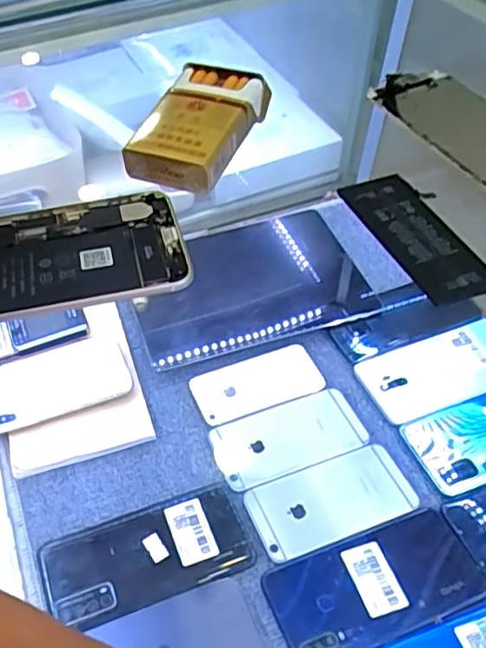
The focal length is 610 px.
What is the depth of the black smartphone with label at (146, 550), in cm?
48.9
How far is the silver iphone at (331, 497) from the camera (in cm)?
51.3
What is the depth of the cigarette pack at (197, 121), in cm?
37.0
